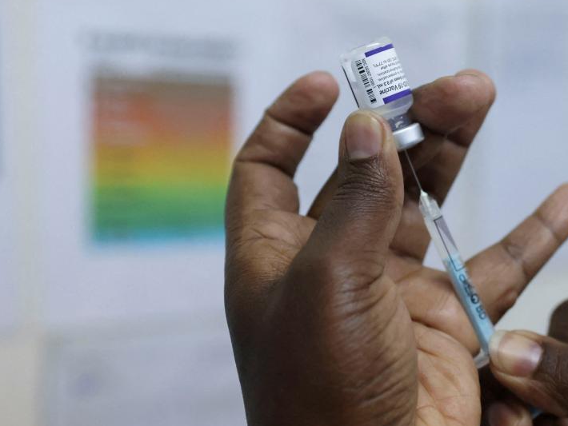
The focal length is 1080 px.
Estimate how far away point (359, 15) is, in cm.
54.9
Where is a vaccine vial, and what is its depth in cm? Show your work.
Pixel: (383, 89)
Opposite edges: (359, 46), (414, 145)
Size in the image = √((414 − 359)² + (145 − 46)²) = 113 px
True size ≈ 3.8 cm
Distance from the camera = focal length × true size ÷ size in the image = 1080 × 3.8 ÷ 113 = 36.3 cm
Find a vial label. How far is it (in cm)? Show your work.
Pixel: (382, 75)
Opposite edges: (373, 49), (391, 101)
Size in the image = √((391 − 373)² + (101 − 49)²) = 55 px
True size ≈ 1.8 cm
Distance from the camera = focal length × true size ÷ size in the image = 1080 × 1.8 ÷ 55 = 35.3 cm
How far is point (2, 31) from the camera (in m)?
0.460
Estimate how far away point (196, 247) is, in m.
0.518
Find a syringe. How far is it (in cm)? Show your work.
Pixel: (455, 269)
Opposite edges: (405, 151), (488, 360)
Size in the image = √((488 − 405)² + (360 − 151)²) = 225 px
True size ≈ 8.3 cm
Distance from the camera = focal length × true size ÷ size in the image = 1080 × 8.3 ÷ 225 = 39.8 cm
